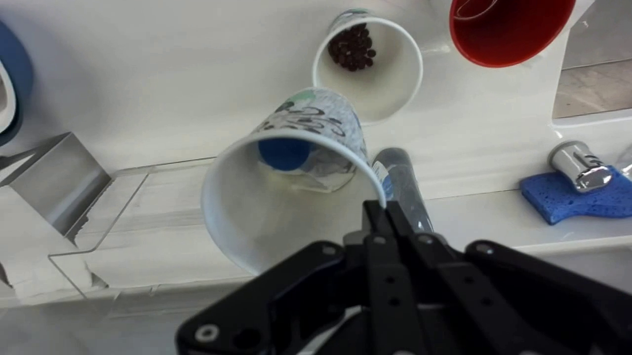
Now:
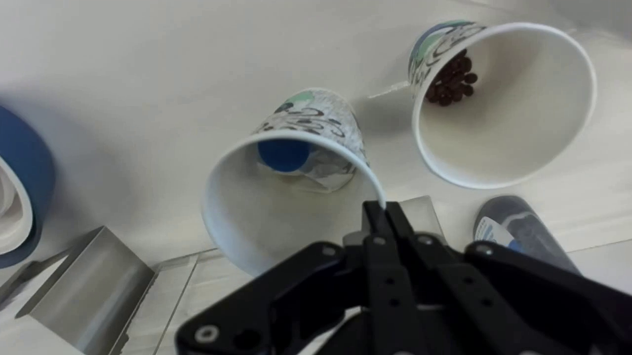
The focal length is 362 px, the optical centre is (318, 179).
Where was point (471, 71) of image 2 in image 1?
[371, 48]
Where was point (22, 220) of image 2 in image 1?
[6, 110]
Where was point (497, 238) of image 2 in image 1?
[378, 175]
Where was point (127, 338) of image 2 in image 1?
[87, 219]
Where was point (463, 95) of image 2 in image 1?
[365, 65]
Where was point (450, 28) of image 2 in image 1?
[351, 14]
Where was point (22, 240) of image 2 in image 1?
[3, 128]
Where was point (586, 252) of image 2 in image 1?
[446, 199]
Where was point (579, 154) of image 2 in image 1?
[444, 123]
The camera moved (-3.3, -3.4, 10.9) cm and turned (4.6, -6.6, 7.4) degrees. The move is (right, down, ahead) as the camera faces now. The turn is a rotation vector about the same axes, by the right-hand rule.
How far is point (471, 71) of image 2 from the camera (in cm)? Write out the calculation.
Match in image 1: (371, 48)
Lens distortion: small
Without the rotation = (371, 48) rotated by (-4.6, 6.6, -7.4) degrees = (397, 69)
Parallax in x = 397 - 471 = -74 px
Pixels from centre = 397 - 318 = 79 px
Depth = (focal length * move right - pixels from centre * move ahead) / parallax = (362 * (-3.3) - 79 * 10.9) / (-74) = (-1194.6 - 861.1) / (-74) = -2055.7 / (-74) = 27.8 cm
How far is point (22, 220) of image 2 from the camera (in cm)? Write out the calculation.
Match in image 1: (6, 110)
Lens distortion: small
Without the rotation = (6, 110) rotated by (-4.6, 6.6, -7.4) degrees = (70, 179)
Parallax in x = 70 - 22 = 48 px
Pixels from centre = 70 - 318 = -248 px
Depth = (focal length * move right - pixels from centre * move ahead) / parallax = (362 * (-3.3) - (-248) * 10.9) / 48 = (-1194.6 - (-2703.2)) / 48 = 1508.6 / 48 = 31.4 cm
